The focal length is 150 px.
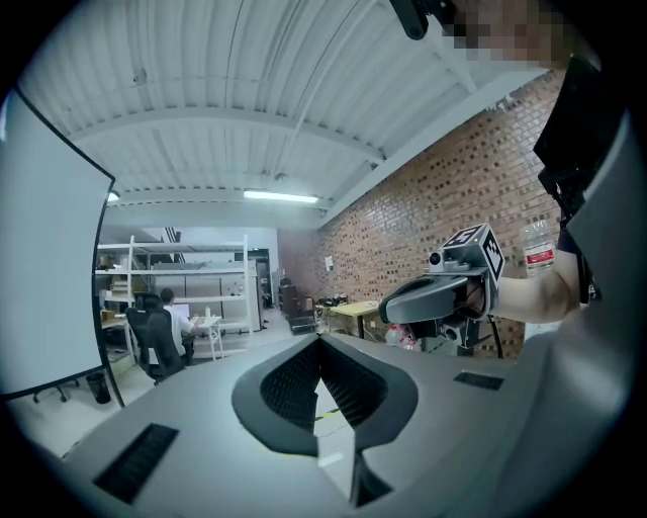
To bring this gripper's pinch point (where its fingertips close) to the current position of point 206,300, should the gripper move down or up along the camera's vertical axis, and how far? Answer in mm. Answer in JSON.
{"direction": "down", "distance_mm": 670}

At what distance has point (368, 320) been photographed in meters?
2.378

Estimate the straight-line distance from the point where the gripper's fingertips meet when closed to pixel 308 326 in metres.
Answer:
3.650

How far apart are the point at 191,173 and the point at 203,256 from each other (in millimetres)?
3987

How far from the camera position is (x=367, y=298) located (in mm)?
2407

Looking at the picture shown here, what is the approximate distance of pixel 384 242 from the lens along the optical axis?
209.2 centimetres

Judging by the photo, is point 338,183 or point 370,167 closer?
point 370,167

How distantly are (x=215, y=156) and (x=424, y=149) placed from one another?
8.946ft

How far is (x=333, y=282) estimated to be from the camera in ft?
11.127

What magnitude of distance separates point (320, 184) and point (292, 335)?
3288 millimetres

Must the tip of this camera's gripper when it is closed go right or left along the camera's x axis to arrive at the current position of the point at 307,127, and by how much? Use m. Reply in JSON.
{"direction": "left", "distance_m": 0.130}

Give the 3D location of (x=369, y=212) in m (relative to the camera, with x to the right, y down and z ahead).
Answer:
(0.817, -0.650, 2.335)

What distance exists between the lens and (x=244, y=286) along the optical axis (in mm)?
2654

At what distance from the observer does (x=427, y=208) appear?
148.3cm

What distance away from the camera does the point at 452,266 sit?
0.158 m

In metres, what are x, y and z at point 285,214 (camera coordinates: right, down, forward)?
(-0.765, -0.894, 3.447)

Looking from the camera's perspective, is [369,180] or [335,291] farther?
[335,291]

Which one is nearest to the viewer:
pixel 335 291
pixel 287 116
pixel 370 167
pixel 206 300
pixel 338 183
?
pixel 287 116

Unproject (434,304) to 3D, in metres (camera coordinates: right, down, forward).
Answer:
(0.114, 0.050, 0.126)

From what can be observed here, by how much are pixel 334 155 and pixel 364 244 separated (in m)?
1.489

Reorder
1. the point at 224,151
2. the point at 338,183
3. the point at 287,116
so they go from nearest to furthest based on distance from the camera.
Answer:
the point at 287,116 → the point at 224,151 → the point at 338,183

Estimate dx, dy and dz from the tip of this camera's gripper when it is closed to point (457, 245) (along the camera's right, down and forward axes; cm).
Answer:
(17.3, -6.4, 4.9)

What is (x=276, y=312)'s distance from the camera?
6.115 m

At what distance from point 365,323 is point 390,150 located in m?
2.805

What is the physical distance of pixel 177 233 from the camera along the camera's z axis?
4.347m

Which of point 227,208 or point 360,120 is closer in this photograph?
point 360,120

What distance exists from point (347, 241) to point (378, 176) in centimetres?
128.9
